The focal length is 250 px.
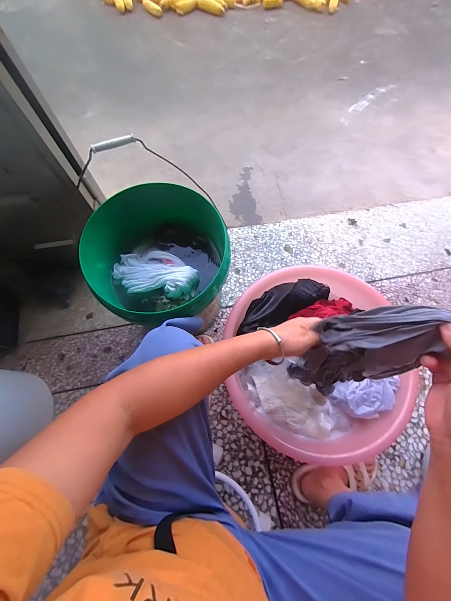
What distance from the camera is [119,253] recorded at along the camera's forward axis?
631 millimetres

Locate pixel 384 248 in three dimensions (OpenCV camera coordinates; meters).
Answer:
(0.608, -0.200, 0.941)

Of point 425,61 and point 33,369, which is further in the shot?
point 425,61

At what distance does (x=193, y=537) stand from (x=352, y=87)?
6.260 ft

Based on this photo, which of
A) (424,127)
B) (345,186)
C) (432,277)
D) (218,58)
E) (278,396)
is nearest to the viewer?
(278,396)

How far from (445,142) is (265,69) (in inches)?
39.25

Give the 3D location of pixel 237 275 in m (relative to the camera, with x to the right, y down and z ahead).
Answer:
(0.042, -0.088, 0.883)

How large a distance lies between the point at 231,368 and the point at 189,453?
164 millimetres

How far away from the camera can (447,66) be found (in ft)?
4.582

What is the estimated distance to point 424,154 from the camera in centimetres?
112.3

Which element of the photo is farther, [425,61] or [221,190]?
[425,61]

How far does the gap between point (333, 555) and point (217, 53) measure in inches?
81.69

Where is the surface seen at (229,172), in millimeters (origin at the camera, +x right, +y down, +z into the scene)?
(15, -556, 1074)

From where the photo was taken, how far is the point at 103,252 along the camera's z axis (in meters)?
0.583

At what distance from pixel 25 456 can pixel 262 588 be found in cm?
37.8

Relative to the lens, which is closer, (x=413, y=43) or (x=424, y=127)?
(x=424, y=127)

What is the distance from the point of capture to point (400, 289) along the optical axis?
88.8 cm

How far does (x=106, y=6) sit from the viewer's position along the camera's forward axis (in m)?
1.585

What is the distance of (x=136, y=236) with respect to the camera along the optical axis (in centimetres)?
64.8

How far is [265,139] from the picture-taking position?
1152 mm

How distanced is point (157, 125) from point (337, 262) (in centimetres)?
103.1

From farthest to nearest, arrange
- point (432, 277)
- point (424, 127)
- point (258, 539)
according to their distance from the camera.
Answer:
point (424, 127)
point (432, 277)
point (258, 539)

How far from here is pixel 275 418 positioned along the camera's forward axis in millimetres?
654
